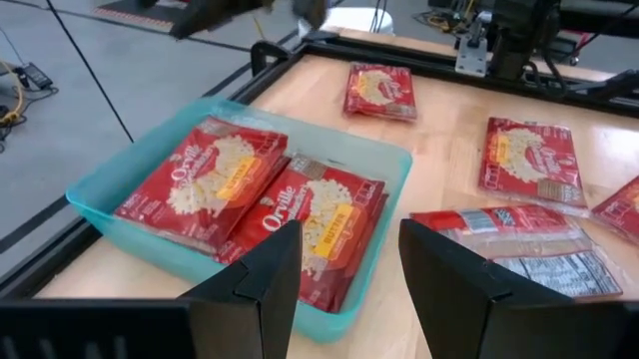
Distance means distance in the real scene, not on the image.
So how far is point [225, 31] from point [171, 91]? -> Around 1.22 m.
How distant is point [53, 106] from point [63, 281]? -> Around 2.47 m.
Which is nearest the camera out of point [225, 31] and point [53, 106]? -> Point [53, 106].
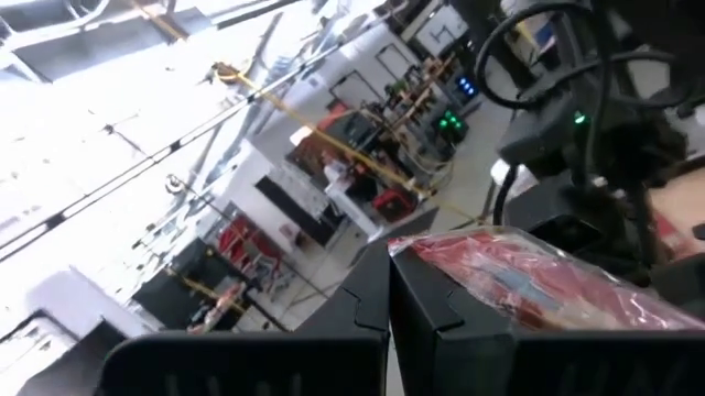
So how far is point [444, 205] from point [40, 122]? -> Around 3.64 m.
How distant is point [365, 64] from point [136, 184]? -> Around 3.36 m.
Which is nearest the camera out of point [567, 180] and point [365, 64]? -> Point [567, 180].
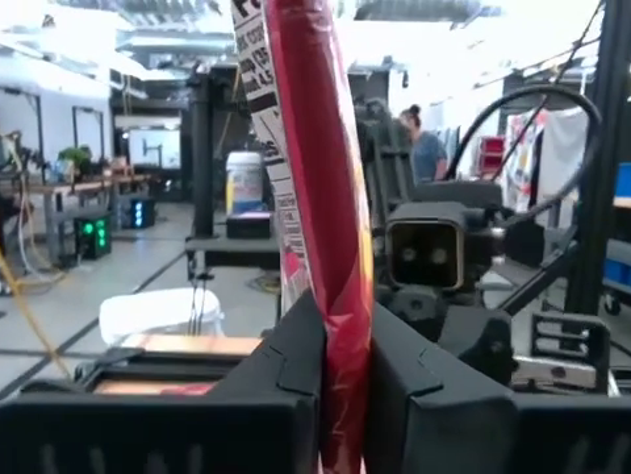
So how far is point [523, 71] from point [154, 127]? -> Around 4.34 m.
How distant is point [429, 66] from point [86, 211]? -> Around 4.22 m.
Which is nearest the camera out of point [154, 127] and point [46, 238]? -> Point [46, 238].
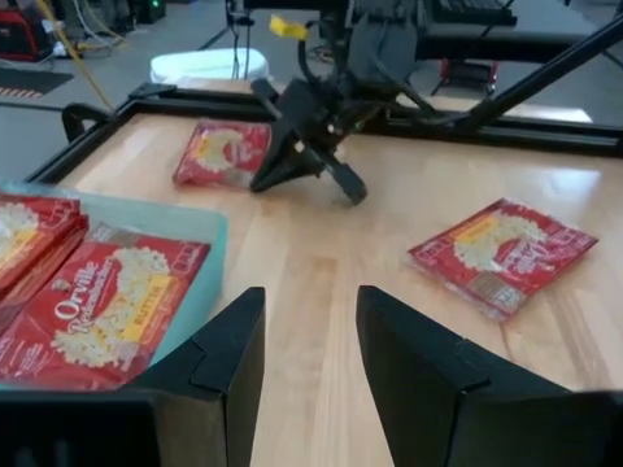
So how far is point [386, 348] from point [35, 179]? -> Around 0.51 m.
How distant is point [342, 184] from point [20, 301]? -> Around 0.31 m.
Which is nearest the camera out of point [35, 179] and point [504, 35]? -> Point [35, 179].
